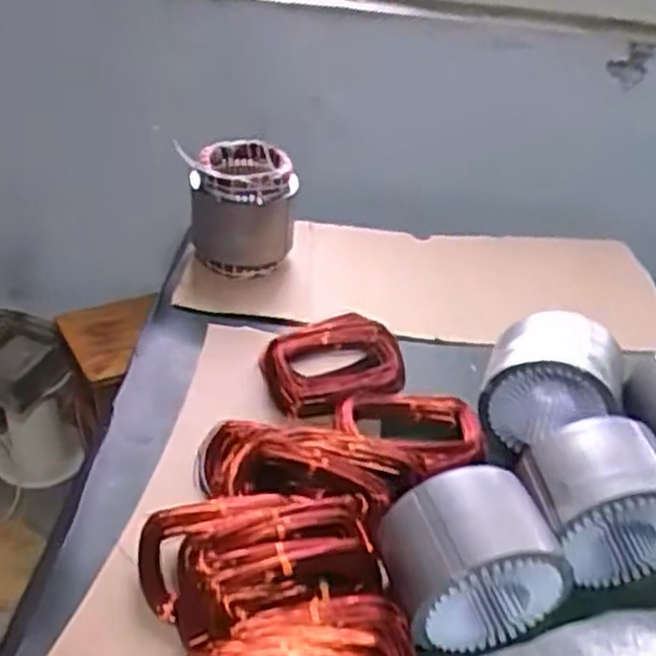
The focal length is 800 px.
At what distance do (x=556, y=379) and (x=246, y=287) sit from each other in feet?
1.650

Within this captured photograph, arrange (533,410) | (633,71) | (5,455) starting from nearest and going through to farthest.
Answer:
(533,410) < (633,71) < (5,455)

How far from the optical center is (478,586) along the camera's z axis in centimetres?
69.0

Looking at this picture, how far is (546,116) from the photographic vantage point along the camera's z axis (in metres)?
1.602

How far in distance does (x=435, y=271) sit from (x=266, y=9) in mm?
584

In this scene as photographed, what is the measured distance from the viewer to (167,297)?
115.9 centimetres

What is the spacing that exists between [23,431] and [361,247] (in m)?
1.035

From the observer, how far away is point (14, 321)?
1.725 m

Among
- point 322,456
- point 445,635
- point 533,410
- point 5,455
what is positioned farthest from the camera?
point 5,455

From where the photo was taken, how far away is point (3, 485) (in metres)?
1.843

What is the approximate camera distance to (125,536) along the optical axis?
794 millimetres

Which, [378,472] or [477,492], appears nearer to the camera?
[477,492]

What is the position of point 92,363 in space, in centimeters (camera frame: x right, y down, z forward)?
(-45.3, 7.0, 151.2)

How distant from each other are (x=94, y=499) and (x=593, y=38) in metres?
1.238

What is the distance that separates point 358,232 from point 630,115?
1.985ft

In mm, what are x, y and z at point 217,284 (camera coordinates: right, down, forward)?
(-168, -63, 1213)

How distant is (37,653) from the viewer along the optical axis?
27.68 inches

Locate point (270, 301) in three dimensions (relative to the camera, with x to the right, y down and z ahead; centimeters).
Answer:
(-8.9, -3.9, 122.9)

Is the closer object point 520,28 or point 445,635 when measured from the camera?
point 445,635

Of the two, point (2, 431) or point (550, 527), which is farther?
point (2, 431)

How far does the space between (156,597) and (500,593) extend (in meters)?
0.338

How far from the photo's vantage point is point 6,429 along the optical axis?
6.455 feet

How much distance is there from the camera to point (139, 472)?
0.902m
